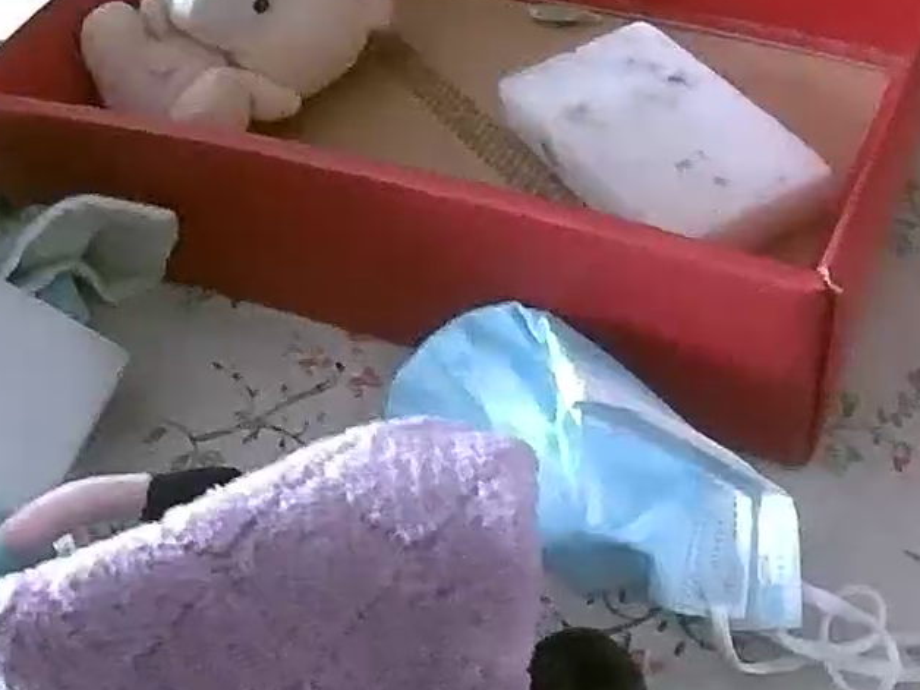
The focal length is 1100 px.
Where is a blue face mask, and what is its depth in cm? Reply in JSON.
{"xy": [652, 509], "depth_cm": 23.8}
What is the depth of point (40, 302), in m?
0.263
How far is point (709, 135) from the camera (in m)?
0.304
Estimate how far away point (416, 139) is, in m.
0.340
